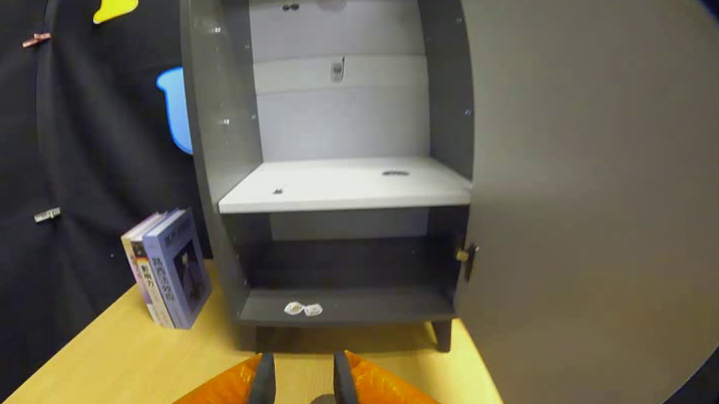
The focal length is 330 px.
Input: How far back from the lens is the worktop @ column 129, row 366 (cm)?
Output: About 40.8 cm.
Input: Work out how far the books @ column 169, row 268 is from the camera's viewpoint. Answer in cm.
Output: About 50.8 cm.
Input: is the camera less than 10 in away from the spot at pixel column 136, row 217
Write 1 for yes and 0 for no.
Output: 0
